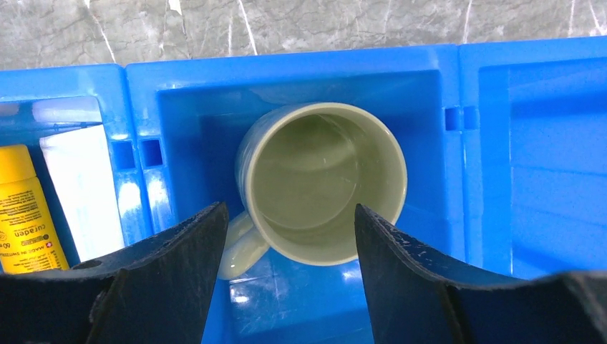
The camera is separated from the yellow tube seen at (x=32, y=254) by 7.8 inches.
The lateral move that lines the hand up with the yellow tube seen at (x=32, y=254) is 6.6 inches to the left.
